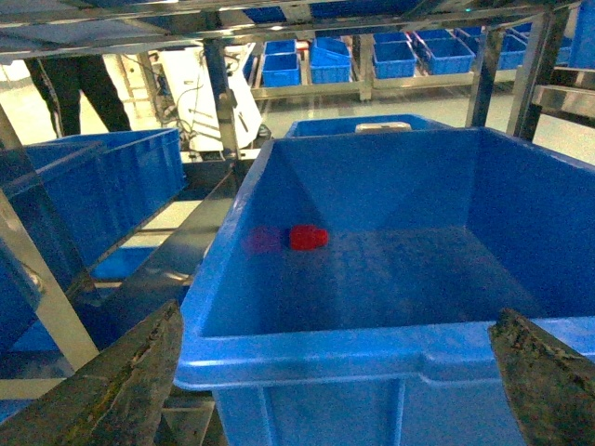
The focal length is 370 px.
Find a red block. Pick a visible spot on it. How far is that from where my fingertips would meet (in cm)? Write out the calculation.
Where the fingertips would meet: pixel (337, 314), depth ~ 10.1 cm
Red block: pixel (309, 237), depth ~ 61.0 cm
Forward = object depth - fingertip depth = 61.0 - 10.1 = 50.9 cm
Right of the fingertips ~ -0.2 cm
Down from the fingertips ~ -1.2 cm
Total distance = sqrt(forward**2 + right**2 + down**2) = sqrt(50.9**2 + (-0.2)**2 + (-1.2)**2) = 50.9 cm
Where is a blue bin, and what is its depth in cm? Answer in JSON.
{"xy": [391, 353], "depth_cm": 16.2}
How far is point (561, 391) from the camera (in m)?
0.075
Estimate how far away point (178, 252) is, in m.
0.621
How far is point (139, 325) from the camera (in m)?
0.083
